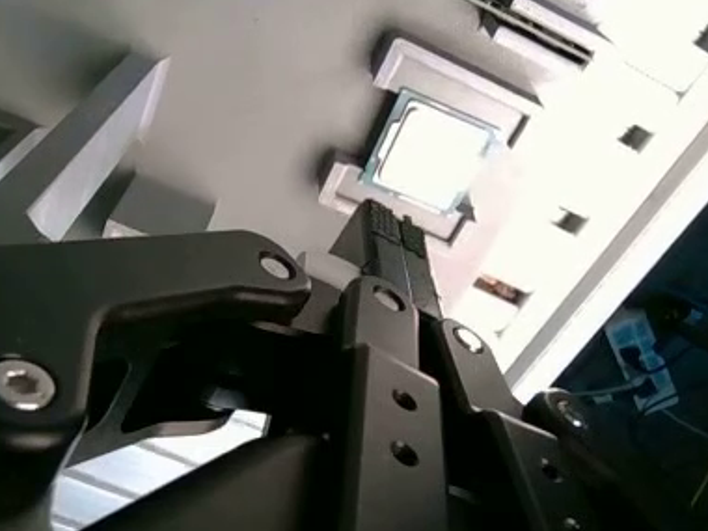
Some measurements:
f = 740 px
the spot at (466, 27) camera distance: 10.2 inches
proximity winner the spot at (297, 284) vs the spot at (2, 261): The spot at (2, 261)
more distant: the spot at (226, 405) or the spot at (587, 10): The spot at (587, 10)
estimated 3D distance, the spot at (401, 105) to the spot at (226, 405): 6.7 inches
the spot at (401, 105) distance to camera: 10.2 inches
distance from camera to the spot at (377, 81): 10.1 inches
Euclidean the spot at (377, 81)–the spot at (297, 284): 6.1 inches
